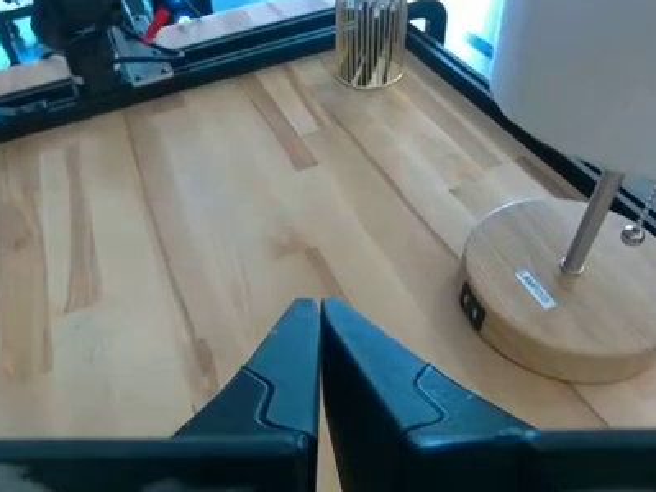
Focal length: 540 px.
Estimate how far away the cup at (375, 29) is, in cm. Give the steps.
Physical size ≈ 7.5 cm
Edge pixels: (335, 29), (405, 29)
Size in the image = 405 - 335 = 70 px
Distance from the camera = focal length × physical size / size in the image = 540 × 7.5 / 70 = 57.9 cm
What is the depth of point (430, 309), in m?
0.389
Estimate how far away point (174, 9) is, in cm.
208.4
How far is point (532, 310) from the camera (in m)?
0.340
